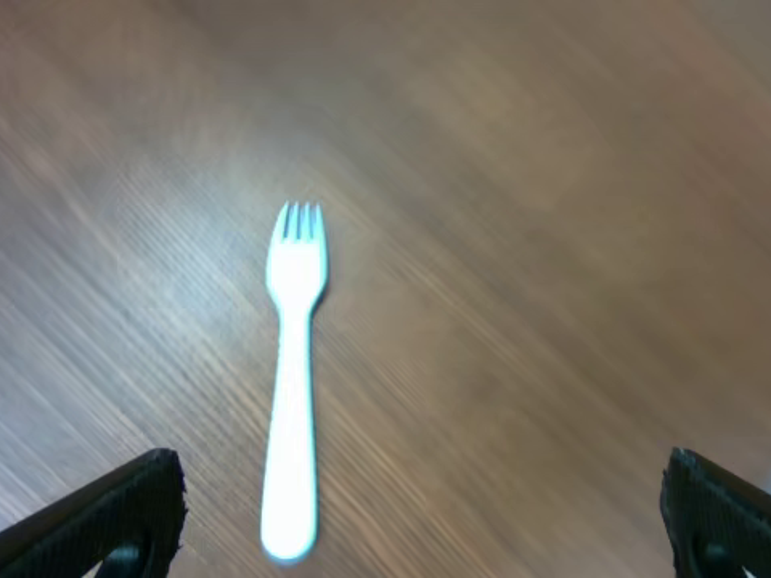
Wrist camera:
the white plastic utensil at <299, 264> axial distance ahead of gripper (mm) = 160
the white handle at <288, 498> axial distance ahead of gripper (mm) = 88
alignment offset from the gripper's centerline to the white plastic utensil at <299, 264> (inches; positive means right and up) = -2.4, -1.1
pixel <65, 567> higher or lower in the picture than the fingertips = lower
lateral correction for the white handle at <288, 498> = left
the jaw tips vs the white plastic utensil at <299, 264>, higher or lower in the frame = lower
